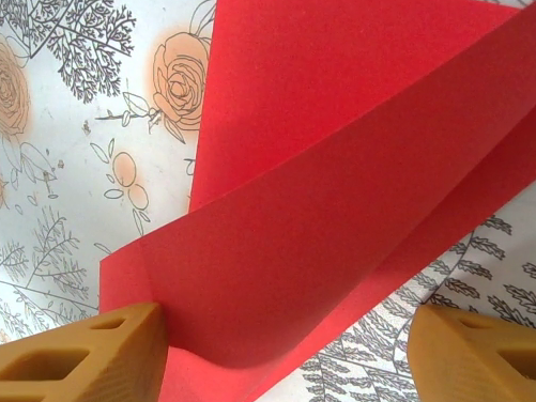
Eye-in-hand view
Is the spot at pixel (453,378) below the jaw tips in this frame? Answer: Yes.
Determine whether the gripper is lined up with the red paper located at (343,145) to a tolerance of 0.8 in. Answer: No.
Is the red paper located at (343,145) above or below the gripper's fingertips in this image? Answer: Above.
